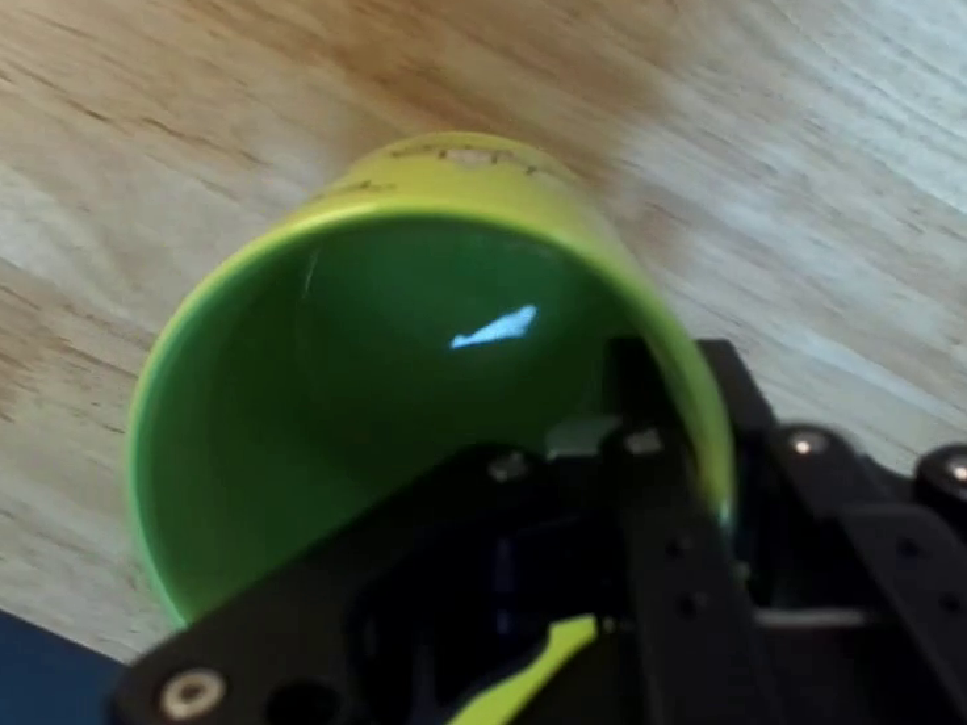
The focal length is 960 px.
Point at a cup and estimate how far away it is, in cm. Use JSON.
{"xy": [390, 314], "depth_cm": 22.1}
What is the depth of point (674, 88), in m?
0.269
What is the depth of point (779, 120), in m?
0.271
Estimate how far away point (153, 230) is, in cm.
28.4
